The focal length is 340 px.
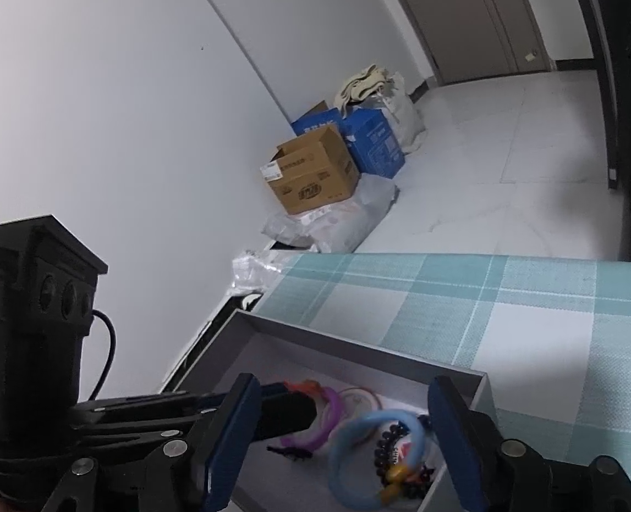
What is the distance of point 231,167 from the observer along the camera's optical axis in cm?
115.0

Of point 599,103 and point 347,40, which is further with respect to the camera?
point 347,40

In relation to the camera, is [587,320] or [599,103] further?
[599,103]

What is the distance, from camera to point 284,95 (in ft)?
4.269

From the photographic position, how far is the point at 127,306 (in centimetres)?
91.8

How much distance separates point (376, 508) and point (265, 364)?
135 millimetres

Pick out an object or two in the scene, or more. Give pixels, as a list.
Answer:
- blue ring [365,466]

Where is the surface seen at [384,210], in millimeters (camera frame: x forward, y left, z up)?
(1158, -239, 162)

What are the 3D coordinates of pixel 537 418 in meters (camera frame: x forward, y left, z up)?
(0.133, -0.114, -0.082)

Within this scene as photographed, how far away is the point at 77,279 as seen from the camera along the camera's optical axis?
0.471ft

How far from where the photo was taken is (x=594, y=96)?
111.2 cm

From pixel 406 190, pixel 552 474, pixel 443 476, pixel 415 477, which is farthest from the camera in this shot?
pixel 406 190

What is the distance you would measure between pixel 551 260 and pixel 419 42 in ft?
7.816

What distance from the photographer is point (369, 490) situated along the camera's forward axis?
14.6 centimetres

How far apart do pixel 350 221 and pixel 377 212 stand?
0.120 metres

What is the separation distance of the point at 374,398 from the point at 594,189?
100.8cm

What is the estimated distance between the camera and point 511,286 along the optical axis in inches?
8.09

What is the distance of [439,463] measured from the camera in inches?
5.39
